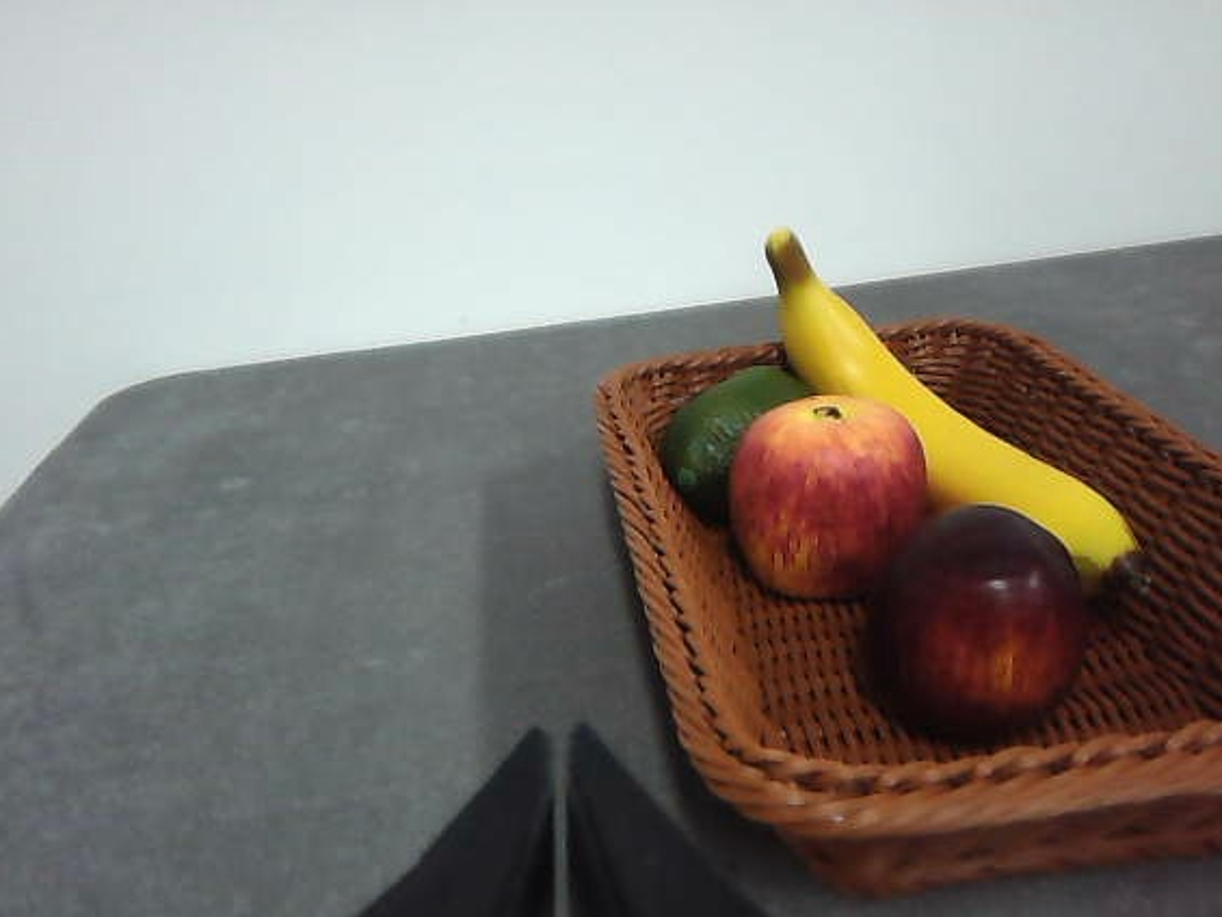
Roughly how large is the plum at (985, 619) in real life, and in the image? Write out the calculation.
Real span ≈ 6.7 cm
Opposite edges: (911, 719), (1048, 535)
Span in the image = √((1048 − 911)² + (719 − 535)²) = 229 px
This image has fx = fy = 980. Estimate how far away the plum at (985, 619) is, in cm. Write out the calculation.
Depth = focal length × real span / span in the image = 980 × 6.7 / 229 = 28.7 cm
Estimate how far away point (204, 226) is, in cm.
68.0
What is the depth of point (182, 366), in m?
0.726
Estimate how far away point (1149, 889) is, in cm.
25.4
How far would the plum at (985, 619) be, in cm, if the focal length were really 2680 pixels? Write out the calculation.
Depth = focal length × real span / span in the image = 2680 × 6.7 / 229 = 78.4 cm
